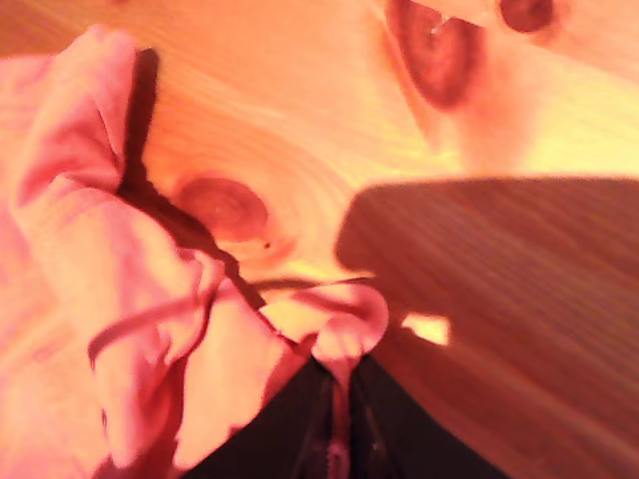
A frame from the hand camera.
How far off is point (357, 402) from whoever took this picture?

4.3 inches

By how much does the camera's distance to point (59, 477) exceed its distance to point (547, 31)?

1.2 inches

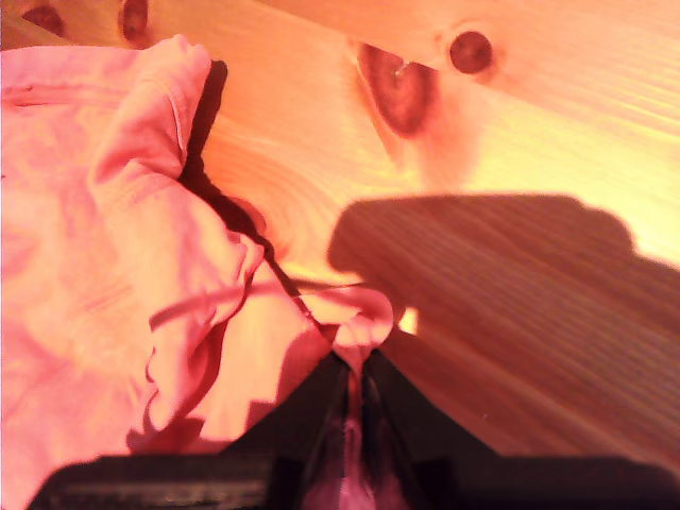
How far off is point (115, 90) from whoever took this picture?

7.5 inches

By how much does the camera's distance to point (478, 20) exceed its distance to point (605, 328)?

1.0 inches

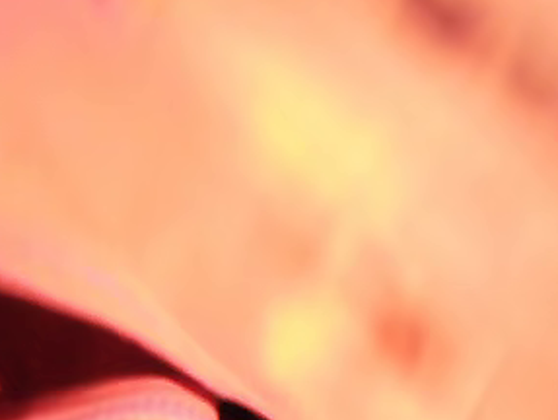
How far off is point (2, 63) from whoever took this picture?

10.3 inches

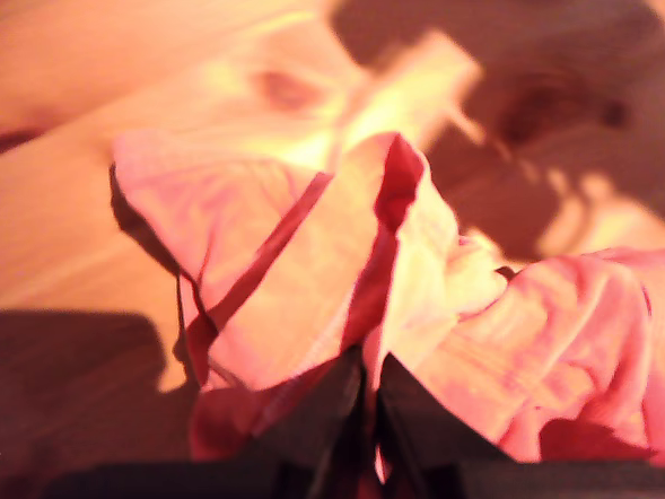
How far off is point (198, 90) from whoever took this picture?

8.4 inches

